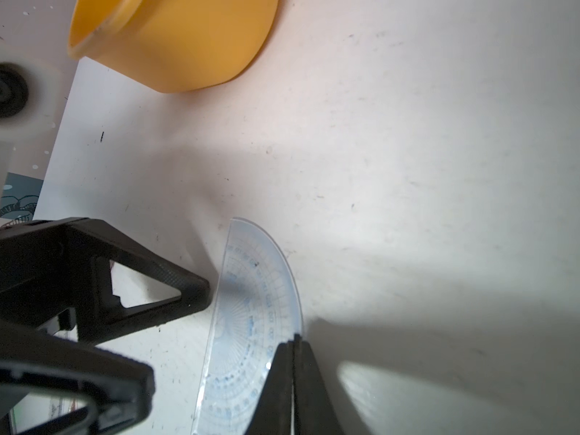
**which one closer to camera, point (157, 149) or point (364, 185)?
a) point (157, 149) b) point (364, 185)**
b)

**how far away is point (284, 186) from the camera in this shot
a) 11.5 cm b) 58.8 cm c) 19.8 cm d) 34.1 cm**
a)

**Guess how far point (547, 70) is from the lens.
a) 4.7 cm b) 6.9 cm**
b)

